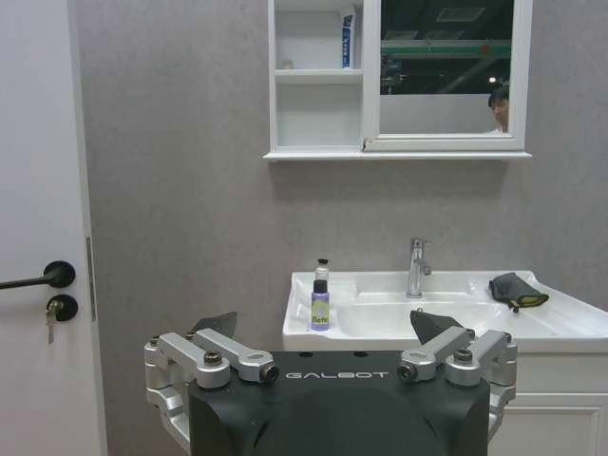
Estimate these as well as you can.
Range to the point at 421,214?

0.596 m.

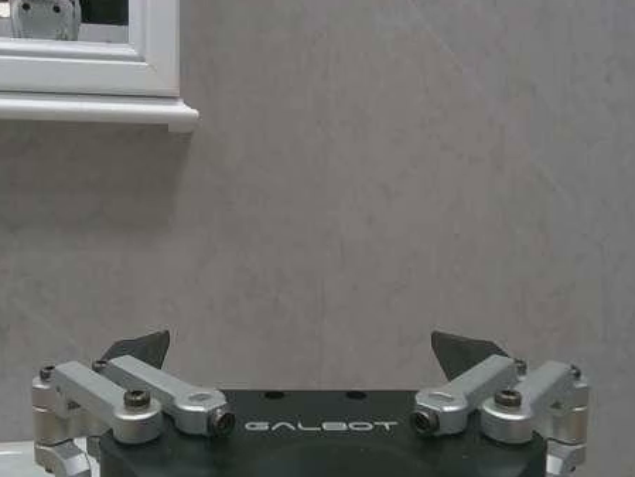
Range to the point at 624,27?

0.743 m.

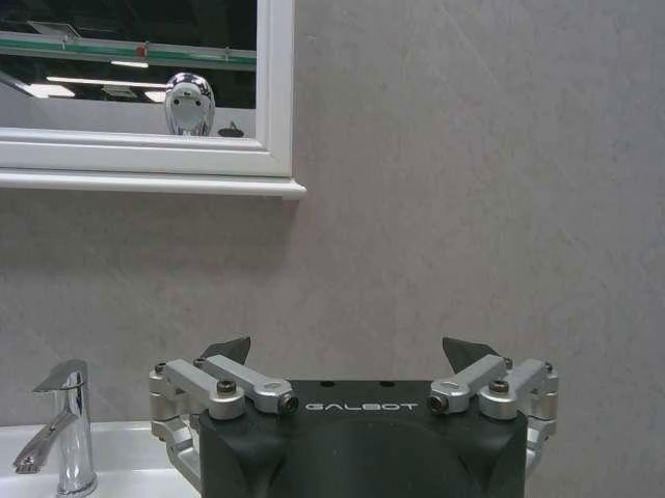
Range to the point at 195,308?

0.632 m.

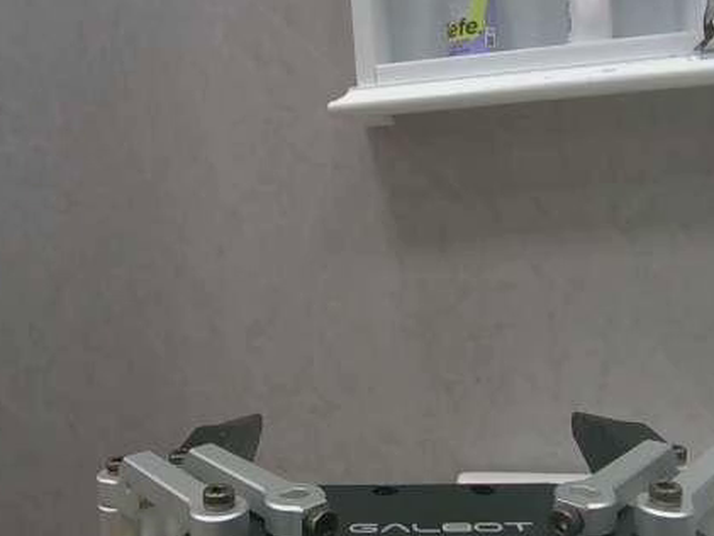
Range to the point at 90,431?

0.790 m.

